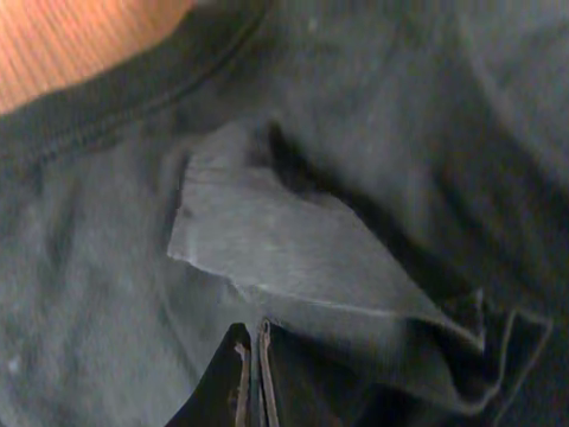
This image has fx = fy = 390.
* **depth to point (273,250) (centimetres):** 11.7
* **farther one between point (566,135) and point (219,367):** point (566,135)
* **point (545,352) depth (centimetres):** 12.3
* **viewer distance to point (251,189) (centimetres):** 12.5
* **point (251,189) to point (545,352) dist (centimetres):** 10.2
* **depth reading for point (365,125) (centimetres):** 13.6
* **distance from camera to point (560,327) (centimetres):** 12.5
